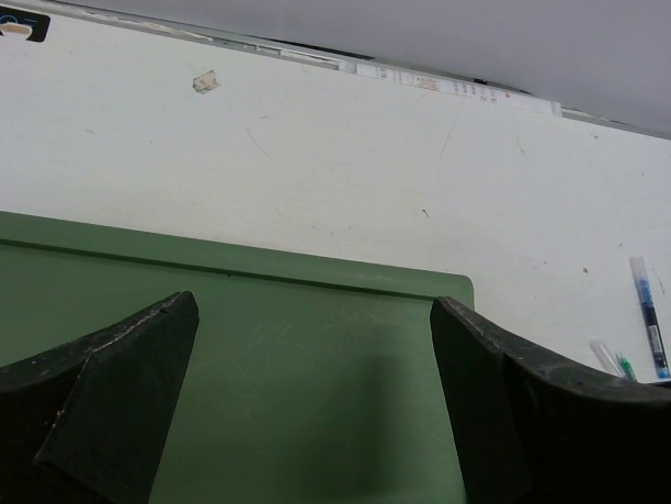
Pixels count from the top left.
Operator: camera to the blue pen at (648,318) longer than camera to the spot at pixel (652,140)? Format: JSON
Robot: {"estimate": false}
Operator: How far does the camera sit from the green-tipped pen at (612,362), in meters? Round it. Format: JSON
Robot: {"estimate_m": 0.46}
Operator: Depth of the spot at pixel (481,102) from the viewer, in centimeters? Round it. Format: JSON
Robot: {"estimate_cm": 55}
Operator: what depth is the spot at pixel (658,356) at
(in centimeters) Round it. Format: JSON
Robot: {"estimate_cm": 48}
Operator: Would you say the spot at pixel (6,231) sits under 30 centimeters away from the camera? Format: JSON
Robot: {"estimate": true}
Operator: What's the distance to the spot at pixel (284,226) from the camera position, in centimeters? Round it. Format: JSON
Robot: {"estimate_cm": 41}
